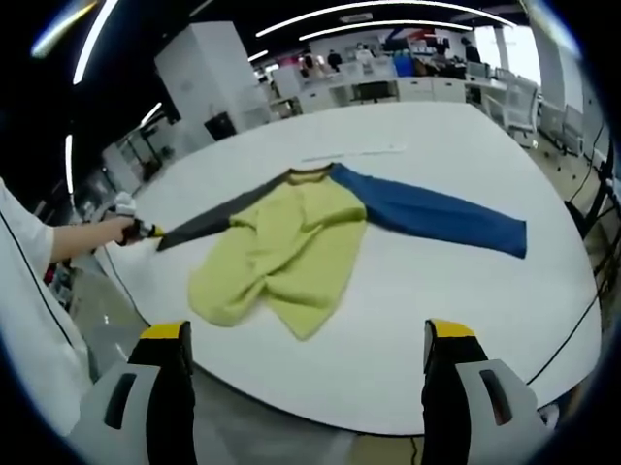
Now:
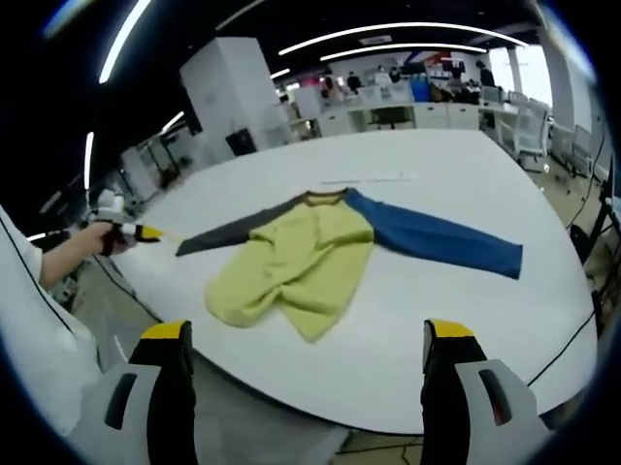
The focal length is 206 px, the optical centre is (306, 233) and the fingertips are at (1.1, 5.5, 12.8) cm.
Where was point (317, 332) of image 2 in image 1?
[309, 328]
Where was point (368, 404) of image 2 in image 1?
[369, 405]
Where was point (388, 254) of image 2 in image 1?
[383, 233]
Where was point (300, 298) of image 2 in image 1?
[287, 290]
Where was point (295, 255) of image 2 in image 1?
[279, 240]
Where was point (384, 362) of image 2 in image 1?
[384, 358]
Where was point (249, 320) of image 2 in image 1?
[235, 317]
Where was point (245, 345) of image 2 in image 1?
[233, 345]
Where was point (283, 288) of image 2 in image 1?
[268, 279]
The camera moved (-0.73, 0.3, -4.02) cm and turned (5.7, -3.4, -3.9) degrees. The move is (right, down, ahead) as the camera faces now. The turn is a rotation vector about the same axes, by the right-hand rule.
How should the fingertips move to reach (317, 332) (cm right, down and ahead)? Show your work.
Match in image 1: (309, 328)
Lens distortion: too large to triangulate
Depth by eye ≈ 27.3 cm
Right of the camera ≈ 1.5 cm
Down from the camera ≈ 14.5 cm
From the fingertips = (right, down, depth) - fingertips = (1.5, 14.5, 27.3) - (1.1, 5.5, 12.8) = (0.4, 9.0, 14.5) cm
Would closing now pinch that exact spot? no
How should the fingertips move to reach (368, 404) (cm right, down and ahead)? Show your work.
Match in image 1: (369, 405)
Lens distortion: too large to triangulate
Depth by eye ≈ 17.2 cm
Right of the camera ≈ 7.3 cm
Down from the camera ≈ 20.3 cm
From the fingertips = (right, down, depth) - fingertips = (7.3, 20.3, 17.2) - (1.1, 5.5, 12.8) = (6.2, 14.8, 4.4) cm
Would closing now pinch that exact spot? no
